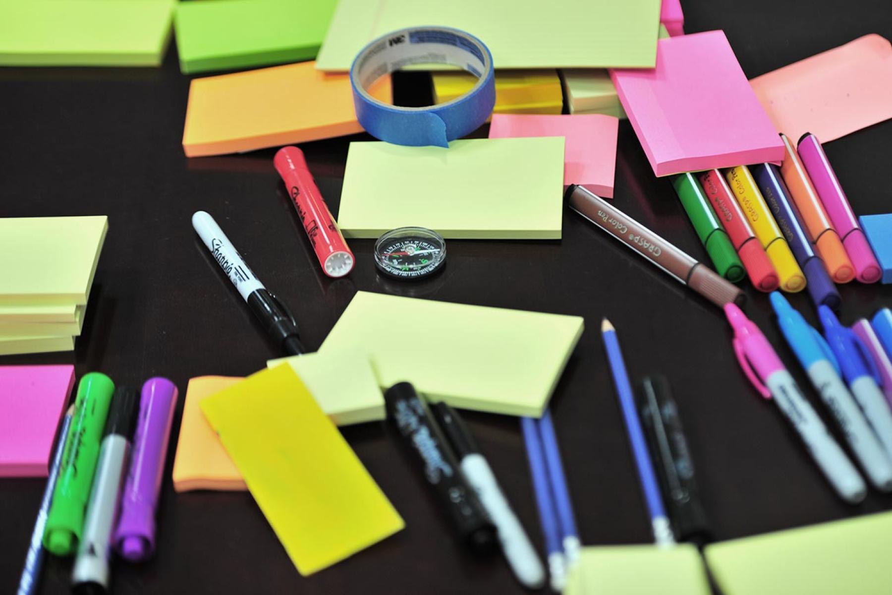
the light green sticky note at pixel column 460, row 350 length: 118 millimeters
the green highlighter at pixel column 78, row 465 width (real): 17 millimeters
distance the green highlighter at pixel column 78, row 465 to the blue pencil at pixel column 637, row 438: 264 millimeters
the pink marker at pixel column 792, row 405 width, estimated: 12 millimeters
